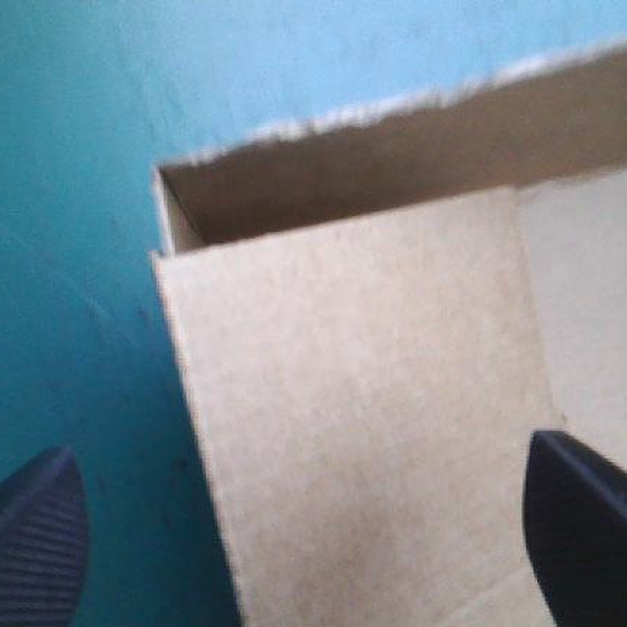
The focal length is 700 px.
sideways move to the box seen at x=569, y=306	right: 9.0 cm
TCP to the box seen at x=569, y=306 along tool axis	11.8 cm
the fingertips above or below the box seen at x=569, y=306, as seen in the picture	below
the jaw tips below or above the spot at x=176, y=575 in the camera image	above
